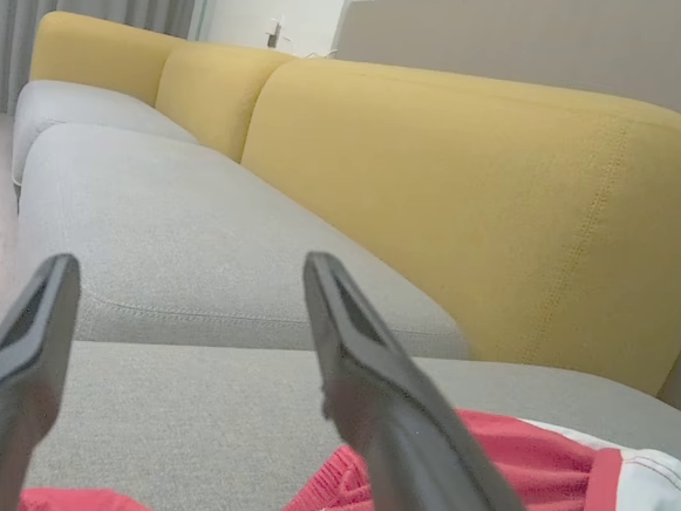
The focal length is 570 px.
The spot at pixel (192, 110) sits 206.1 cm from the camera.
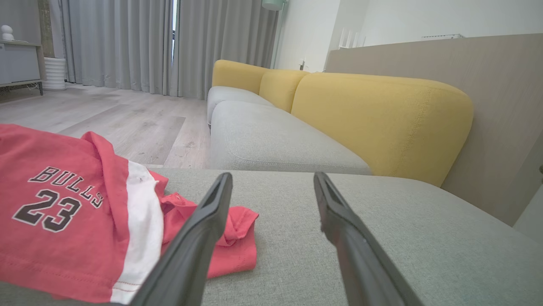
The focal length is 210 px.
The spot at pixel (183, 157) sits 129.3 cm from the camera.
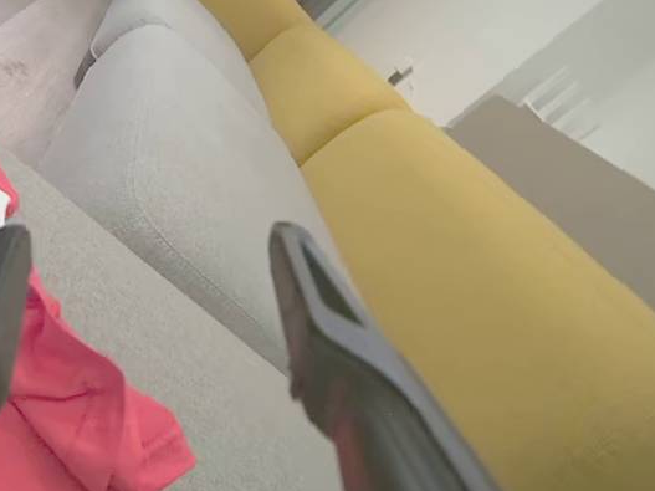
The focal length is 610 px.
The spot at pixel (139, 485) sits 21.7 cm from the camera.
